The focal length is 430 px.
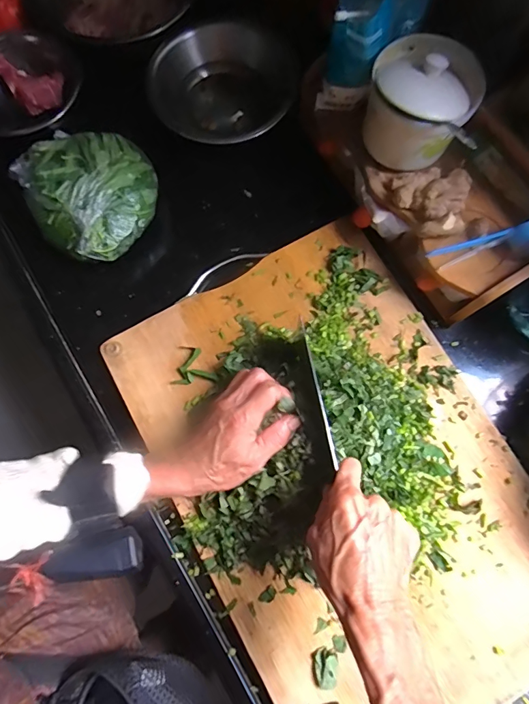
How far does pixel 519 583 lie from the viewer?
16.34 inches

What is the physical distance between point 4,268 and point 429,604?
1.790 metres

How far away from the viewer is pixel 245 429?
0.365 meters

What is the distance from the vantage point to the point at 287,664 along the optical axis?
39.7 centimetres

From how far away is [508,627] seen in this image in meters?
0.408

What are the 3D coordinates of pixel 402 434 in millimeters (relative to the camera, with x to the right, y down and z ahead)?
(140, 83, 431)

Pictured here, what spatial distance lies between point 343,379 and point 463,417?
0.148 metres

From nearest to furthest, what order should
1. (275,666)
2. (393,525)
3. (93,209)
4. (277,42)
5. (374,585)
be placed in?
(374,585)
(393,525)
(275,666)
(93,209)
(277,42)

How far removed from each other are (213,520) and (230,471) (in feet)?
0.294

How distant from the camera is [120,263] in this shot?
0.536m

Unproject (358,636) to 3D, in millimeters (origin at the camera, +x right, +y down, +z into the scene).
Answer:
(58, 174, 261)

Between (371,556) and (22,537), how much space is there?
0.262 meters

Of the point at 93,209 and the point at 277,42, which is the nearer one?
the point at 93,209

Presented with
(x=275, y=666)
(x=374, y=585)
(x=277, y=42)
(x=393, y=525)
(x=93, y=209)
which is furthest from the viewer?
(x=277, y=42)

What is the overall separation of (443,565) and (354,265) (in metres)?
0.323

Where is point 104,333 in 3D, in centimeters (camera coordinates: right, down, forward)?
(-18.3, -2.2, 48.9)

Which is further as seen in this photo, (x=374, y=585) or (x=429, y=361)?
(x=429, y=361)

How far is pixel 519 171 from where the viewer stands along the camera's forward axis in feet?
1.398

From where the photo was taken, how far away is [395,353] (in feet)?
1.528

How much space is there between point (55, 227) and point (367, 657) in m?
0.476

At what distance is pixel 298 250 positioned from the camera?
0.496 metres

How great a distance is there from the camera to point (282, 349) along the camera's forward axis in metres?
0.452

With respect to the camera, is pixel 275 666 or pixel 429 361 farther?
pixel 429 361
